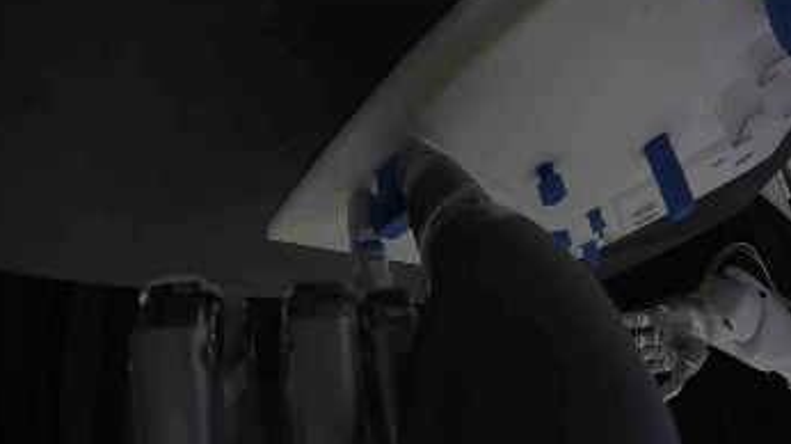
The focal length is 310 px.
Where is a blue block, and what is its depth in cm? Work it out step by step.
Pixel: (661, 159)
Edges: (655, 139), (684, 216)
Size in pixels = √((684 − 655)² + (216 − 139)²) = 82 px
Actual size ≈ 3.7 cm
Distance = focal length × actual size / size in pixels = 310 × 3.7 / 82 = 14.0 cm
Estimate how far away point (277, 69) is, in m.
0.09
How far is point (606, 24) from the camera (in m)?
0.07
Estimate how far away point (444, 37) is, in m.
0.09
